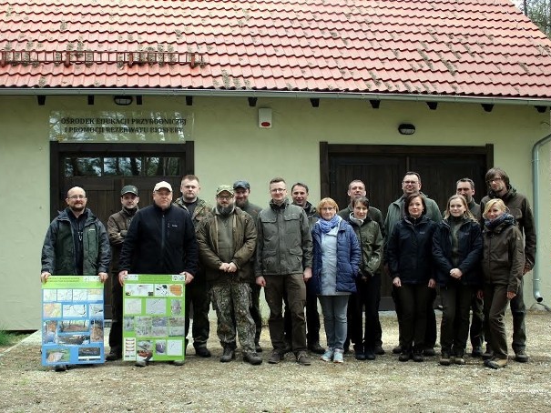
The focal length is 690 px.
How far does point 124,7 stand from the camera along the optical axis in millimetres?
11020

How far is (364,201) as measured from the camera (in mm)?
6860

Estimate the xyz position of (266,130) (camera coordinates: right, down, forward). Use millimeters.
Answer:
(-129, -1077, 9710)

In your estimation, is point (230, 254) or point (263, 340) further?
point (263, 340)

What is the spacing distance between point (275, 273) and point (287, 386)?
1.24 m

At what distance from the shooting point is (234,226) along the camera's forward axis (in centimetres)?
662

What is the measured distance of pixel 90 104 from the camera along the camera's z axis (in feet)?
30.5

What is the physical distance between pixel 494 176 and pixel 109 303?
546 centimetres

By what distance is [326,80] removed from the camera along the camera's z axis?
31.4 ft

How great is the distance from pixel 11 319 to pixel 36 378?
11.1ft

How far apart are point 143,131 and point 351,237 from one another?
13.0 feet

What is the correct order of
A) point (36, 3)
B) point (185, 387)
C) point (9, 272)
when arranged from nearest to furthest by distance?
point (185, 387)
point (9, 272)
point (36, 3)

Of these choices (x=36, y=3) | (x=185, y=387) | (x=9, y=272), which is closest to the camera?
(x=185, y=387)

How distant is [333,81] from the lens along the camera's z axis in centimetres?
956

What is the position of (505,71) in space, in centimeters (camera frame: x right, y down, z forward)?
(346, -204, 1034)

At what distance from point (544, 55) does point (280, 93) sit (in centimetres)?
469

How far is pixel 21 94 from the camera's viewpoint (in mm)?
8782

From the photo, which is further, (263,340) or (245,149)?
(245,149)

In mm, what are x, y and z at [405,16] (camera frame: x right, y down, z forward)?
(2233, -3256, 11768)

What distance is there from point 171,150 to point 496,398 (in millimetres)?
5650

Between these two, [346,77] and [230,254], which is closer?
[230,254]

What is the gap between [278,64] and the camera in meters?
9.87

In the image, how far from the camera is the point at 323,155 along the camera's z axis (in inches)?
386
